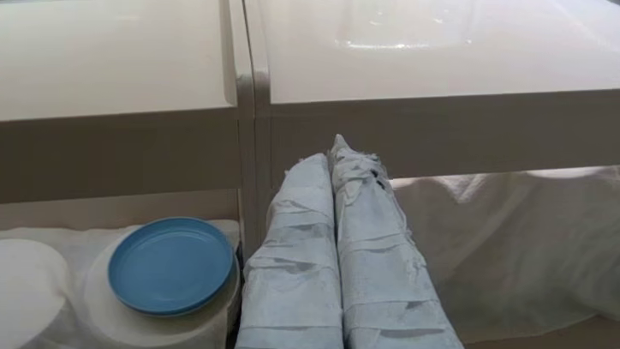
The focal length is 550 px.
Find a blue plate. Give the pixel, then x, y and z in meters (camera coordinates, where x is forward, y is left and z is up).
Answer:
[171, 265], at (0.858, 0.218, -0.144)

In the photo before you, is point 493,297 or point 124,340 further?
point 493,297

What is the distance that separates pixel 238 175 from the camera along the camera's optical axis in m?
0.543

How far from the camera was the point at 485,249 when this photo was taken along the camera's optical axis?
82.5 centimetres

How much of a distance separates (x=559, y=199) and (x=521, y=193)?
0.062 meters

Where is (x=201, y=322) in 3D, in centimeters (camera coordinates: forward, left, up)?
(78.9, 15.8, -21.6)

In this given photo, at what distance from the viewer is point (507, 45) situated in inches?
23.31

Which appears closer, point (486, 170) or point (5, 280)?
point (486, 170)

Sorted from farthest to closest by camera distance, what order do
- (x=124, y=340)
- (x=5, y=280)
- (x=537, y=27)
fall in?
1. (x=5, y=280)
2. (x=124, y=340)
3. (x=537, y=27)

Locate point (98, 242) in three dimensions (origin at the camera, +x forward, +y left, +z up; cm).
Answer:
(90.6, 35.5, -11.4)

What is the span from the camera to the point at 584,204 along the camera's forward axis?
799 millimetres

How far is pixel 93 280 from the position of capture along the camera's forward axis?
2.750 feet

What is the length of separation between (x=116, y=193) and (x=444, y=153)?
0.325 metres

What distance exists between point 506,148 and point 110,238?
25.73 inches

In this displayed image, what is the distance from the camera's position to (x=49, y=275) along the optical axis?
84.1 cm

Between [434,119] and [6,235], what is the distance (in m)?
0.784

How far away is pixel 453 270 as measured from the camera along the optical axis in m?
0.846

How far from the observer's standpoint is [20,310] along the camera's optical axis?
79.4 cm
